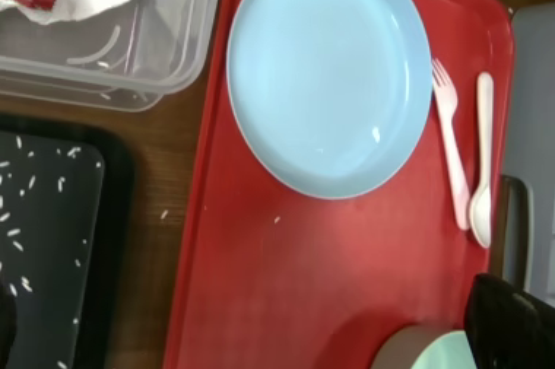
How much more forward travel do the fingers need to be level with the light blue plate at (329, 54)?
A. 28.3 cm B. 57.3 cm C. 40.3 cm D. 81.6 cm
A. 28.3 cm
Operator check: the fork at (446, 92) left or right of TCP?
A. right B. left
A. right
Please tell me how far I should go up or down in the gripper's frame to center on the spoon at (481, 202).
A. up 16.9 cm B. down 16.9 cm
B. down 16.9 cm
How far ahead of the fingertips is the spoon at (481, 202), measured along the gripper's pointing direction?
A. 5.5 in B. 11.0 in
B. 11.0 in
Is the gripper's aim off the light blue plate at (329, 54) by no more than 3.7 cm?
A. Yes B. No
B. No
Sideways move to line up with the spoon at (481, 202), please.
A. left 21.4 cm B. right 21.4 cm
B. right 21.4 cm
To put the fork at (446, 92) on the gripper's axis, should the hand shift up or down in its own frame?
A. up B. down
B. down
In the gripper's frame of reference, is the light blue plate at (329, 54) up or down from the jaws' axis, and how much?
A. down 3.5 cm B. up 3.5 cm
A. down 3.5 cm
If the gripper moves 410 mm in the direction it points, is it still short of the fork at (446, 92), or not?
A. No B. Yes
A. No
